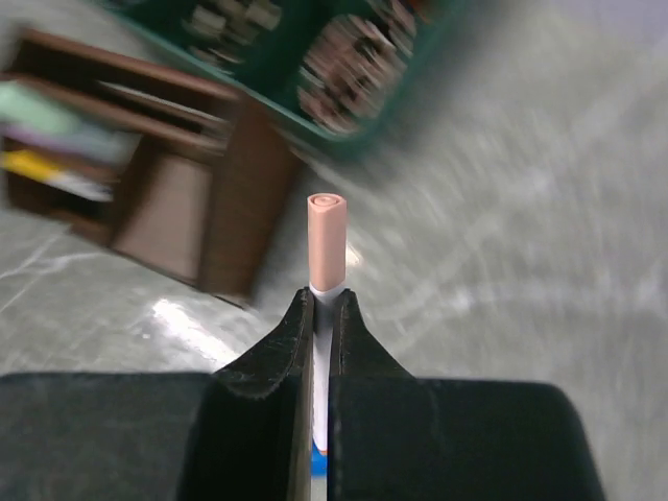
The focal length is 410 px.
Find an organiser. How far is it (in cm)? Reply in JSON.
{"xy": [182, 188], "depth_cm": 29.3}
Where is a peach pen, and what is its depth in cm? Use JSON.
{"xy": [328, 213], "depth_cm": 12.5}
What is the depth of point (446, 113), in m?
0.360
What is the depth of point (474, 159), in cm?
35.0
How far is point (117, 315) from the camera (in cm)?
38.3
